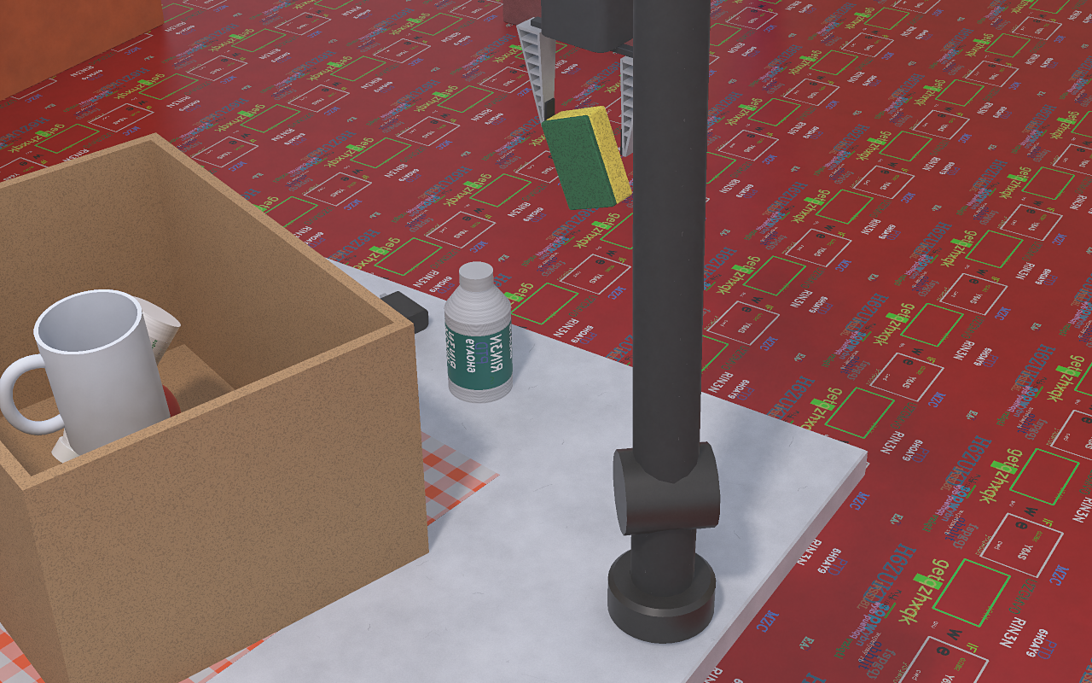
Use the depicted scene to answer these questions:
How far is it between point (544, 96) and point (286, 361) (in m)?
0.334

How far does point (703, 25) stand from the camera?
3.261 feet

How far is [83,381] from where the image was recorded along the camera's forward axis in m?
1.103

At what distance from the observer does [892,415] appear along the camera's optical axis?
8.111 feet

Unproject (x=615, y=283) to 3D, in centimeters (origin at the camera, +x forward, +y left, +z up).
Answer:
(279.6, -12.1, 10.0)

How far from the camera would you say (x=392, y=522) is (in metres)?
1.249

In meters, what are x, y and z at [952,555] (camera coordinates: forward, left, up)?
(2.206, -0.557, -0.293)

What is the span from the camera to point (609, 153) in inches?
56.50

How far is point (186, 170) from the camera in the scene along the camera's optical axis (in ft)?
4.523

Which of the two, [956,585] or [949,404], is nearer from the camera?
[956,585]

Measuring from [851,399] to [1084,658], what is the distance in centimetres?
59.8

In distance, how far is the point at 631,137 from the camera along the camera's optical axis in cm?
140.2

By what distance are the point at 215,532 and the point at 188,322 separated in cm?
41.7

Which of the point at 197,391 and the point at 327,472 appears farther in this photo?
the point at 197,391

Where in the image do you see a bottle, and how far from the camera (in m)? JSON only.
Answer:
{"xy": [479, 337], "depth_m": 1.420}

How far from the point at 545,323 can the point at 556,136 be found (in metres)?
1.257

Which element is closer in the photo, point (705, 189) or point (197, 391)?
point (705, 189)

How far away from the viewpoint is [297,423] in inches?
44.86
